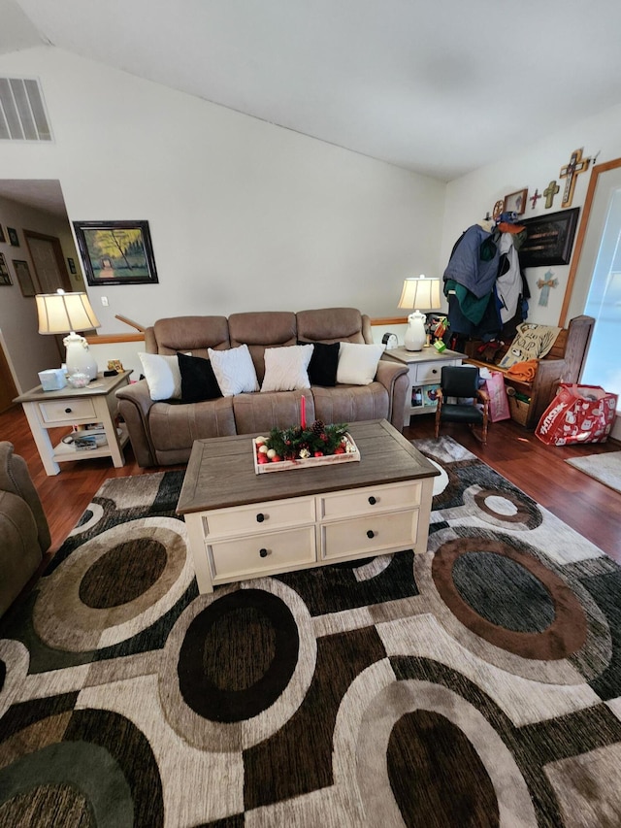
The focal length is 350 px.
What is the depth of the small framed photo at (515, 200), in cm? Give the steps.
Edges: (520, 189), (520, 215)
True size ≈ 23.6 cm
Size in the image = 215 - 189 = 26 px
Depth = focal length · true size / size in the image = 350 · 23.6 / 26 = 317.7 cm
